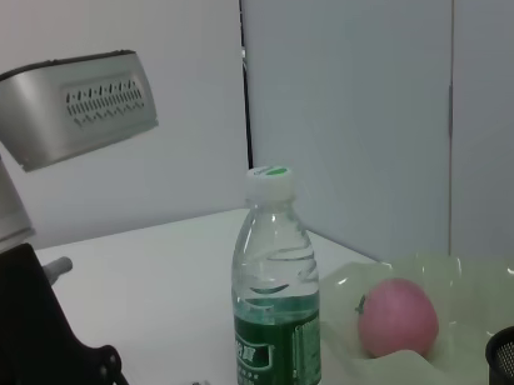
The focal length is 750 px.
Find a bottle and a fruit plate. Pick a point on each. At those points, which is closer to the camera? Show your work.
Bottle: at (274, 269), depth: about 49.5 cm
Fruit plate: at (480, 298), depth: about 66.0 cm
Compare the depths: 49.5 < 66.0
Closer to the camera: bottle
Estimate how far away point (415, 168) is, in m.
0.752
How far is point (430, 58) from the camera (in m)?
0.705
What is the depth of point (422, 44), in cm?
71.2
